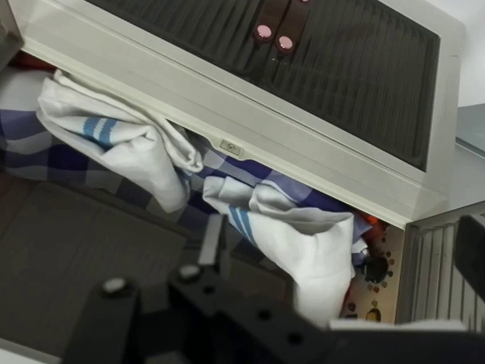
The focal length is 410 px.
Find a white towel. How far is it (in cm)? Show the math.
Location: (128, 139)
Edges: (44, 82), (188, 180)
Apparent size = sqrt((188 - 44)**2 + (180 - 82)**2) = 174 px
Real size ~ 15.8 cm
Distance = focal length * real size / apparent size = 410 * 15.8 / 174 = 37.2 cm
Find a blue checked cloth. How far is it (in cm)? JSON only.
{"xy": [35, 156], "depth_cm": 43.7}
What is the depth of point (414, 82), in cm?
45.7
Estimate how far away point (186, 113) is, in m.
0.347
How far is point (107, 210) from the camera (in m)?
0.547
